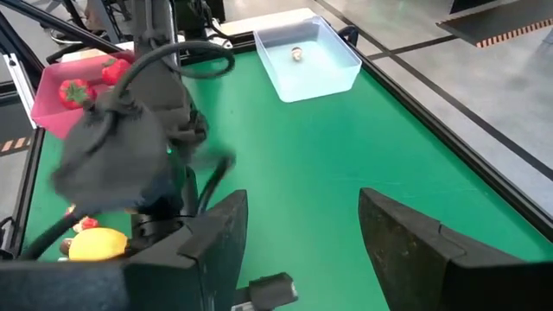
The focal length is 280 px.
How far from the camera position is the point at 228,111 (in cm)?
61.5

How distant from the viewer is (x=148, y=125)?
0.19 metres

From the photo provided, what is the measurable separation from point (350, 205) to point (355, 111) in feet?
0.77

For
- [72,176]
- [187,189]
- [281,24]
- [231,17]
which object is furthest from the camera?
[231,17]

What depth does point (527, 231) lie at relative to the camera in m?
0.43

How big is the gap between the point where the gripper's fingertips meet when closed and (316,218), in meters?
0.35

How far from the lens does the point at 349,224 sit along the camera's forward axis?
44.2cm

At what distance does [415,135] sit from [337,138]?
0.516ft

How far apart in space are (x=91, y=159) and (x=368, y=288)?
0.36 m

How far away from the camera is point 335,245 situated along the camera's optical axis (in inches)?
16.50

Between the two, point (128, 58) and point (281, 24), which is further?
point (281, 24)

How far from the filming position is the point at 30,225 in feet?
1.45

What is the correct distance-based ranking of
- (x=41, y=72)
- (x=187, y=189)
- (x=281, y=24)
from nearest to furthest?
1. (x=187, y=189)
2. (x=41, y=72)
3. (x=281, y=24)

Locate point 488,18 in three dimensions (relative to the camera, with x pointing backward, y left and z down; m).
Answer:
(-2.875, -2.188, -1.396)

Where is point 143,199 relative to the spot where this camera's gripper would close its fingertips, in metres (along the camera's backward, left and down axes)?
(-0.077, 0.097, 0.011)

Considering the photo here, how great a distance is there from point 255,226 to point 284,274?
0.21 meters

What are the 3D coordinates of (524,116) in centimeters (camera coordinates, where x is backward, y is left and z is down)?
(-195.5, -174.0, -27.0)

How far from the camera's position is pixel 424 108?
59.6cm

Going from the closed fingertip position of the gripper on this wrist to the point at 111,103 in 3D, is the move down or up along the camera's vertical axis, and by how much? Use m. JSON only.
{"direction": "up", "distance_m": 0.055}

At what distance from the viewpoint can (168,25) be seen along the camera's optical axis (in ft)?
1.05

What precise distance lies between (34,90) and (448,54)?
2.91 metres

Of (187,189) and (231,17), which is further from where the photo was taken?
(231,17)

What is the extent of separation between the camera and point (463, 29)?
8.946ft

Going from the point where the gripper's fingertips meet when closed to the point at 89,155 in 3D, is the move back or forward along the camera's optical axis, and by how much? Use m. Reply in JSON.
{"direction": "forward", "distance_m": 0.071}

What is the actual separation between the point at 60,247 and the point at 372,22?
3.23 m

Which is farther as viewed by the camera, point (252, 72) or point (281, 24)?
point (281, 24)

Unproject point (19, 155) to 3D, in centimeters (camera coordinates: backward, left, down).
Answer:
(-55.8, 50.7, 0.2)
